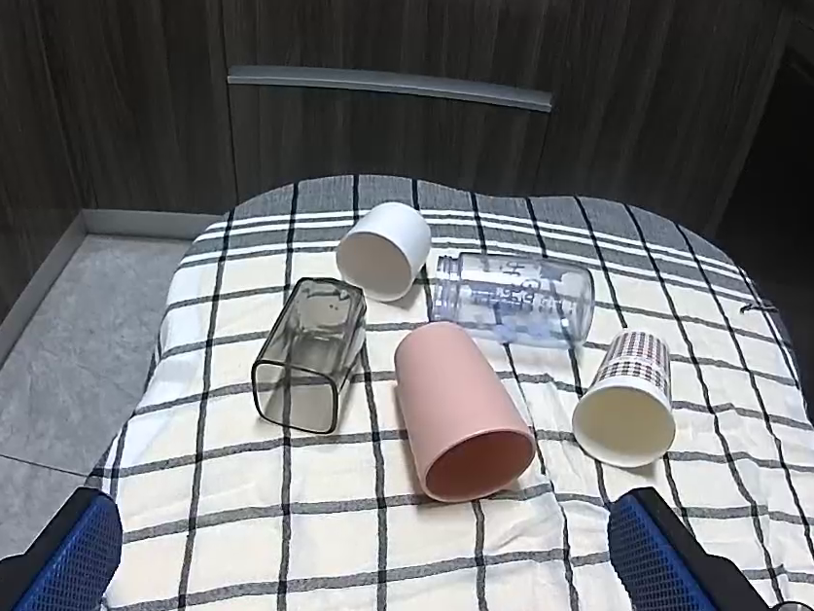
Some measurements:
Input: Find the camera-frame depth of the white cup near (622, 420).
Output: That's 378 millimetres.
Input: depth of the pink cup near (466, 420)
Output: 339 millimetres from the camera.
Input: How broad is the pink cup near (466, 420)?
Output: I'd say 68 millimetres.
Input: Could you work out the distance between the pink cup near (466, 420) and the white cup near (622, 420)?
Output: Straight line: 124 millimetres.
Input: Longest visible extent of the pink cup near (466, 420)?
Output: That's around 119 millimetres.
